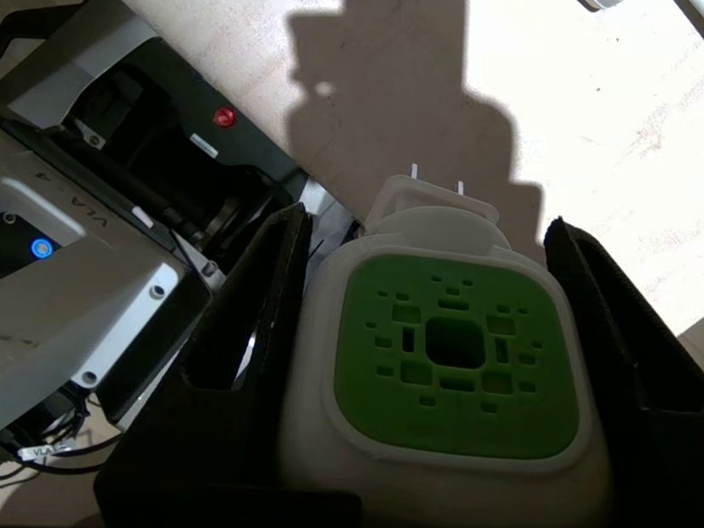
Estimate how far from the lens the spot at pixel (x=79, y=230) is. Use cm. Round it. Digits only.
37
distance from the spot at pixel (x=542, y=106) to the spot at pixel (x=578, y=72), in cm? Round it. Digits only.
2
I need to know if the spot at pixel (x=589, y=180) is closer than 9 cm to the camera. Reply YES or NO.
NO
